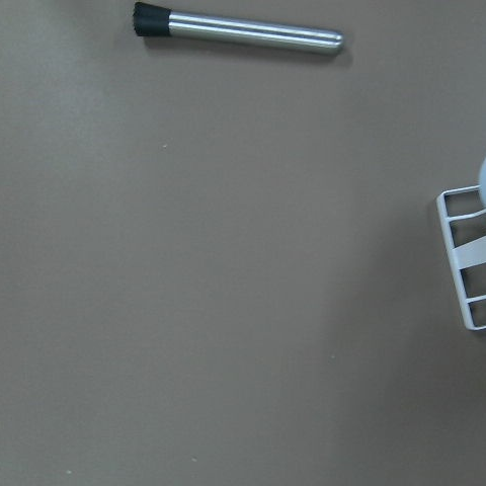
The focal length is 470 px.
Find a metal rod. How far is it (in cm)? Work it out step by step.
Position in the image: (238, 28)
Opposite edges: (132, 18), (342, 49)
Size in the image = sqrt((342 - 132)^2 + (49 - 18)^2) = 212 px
Actual size ≈ 20.5 cm
Depth = focal length * actual size / size in the image = 470 * 20.5 / 212 = 45.4 cm
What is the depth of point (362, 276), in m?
0.446
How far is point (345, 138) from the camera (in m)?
0.468
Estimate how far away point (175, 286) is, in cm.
43.7
